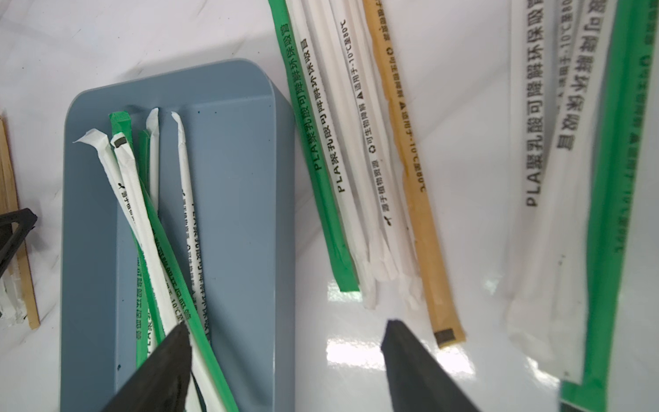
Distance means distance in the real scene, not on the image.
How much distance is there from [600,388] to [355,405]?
0.358ft

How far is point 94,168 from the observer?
217mm

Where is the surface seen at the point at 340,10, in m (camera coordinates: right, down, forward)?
(0.006, -0.108, 0.171)

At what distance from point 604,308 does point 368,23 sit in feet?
0.53

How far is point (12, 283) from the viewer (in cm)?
28.8

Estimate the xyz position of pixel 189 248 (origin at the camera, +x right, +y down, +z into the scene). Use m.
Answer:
(-0.102, 0.028, 0.204)

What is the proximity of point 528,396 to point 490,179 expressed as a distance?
94 millimetres

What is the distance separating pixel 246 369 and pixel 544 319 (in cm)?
16.8

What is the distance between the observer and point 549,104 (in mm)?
149

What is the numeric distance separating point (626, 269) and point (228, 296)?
205mm

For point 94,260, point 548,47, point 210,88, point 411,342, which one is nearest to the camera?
point 411,342

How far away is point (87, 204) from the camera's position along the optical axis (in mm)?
218

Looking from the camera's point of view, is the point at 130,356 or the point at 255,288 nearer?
the point at 255,288

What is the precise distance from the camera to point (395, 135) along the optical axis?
0.16 m

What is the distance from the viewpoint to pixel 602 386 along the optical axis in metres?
0.14

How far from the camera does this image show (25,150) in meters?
0.29

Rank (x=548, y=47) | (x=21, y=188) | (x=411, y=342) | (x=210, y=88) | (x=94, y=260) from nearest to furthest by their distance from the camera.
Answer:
(x=411, y=342) < (x=548, y=47) < (x=210, y=88) < (x=94, y=260) < (x=21, y=188)

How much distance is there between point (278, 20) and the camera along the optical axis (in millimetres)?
184

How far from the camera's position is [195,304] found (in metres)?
0.20

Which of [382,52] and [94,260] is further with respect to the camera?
[94,260]

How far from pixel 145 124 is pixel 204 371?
177mm

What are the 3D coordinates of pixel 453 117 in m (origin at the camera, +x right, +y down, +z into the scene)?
(0.062, -0.043, 0.160)
